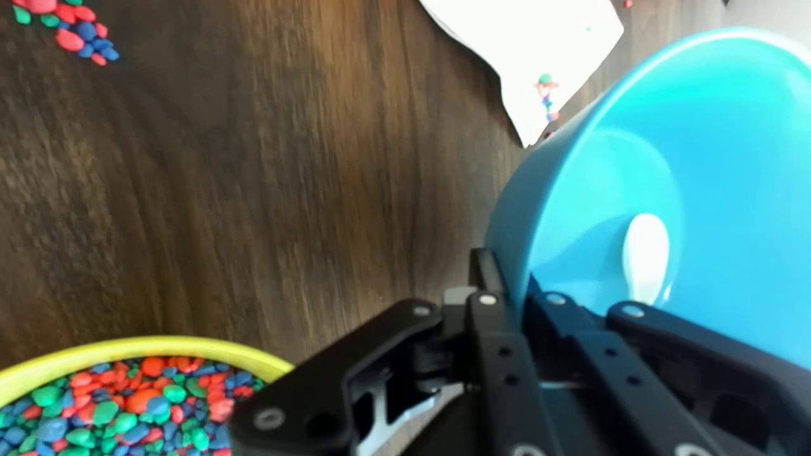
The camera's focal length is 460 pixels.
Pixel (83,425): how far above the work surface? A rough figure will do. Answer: Its height is 4cm.
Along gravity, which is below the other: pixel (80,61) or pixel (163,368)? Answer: It's pixel (80,61).
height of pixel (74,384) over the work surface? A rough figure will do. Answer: It's 4cm up.
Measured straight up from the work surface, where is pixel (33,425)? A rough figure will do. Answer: It's 4cm up.
